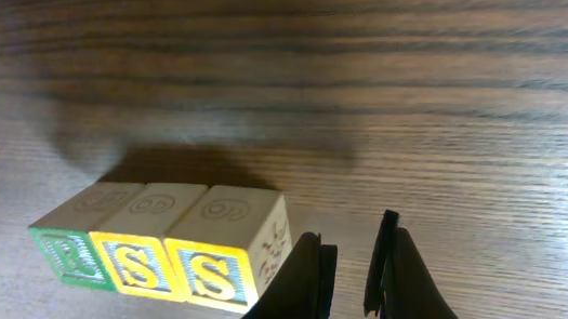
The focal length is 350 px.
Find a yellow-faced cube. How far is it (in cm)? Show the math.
Pixel: (129, 237)
Opposite edges: (131, 294), (154, 184)
Apparent span = √((154 − 131)² + (294 − 184)²) = 112 px
Real span ≈ 4.1 cm
Distance from the camera = focal length × real span / apparent span = 350 × 4.1 / 112 = 12.8 cm
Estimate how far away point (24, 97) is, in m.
0.147
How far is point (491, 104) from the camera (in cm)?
10.0
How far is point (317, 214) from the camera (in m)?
0.132
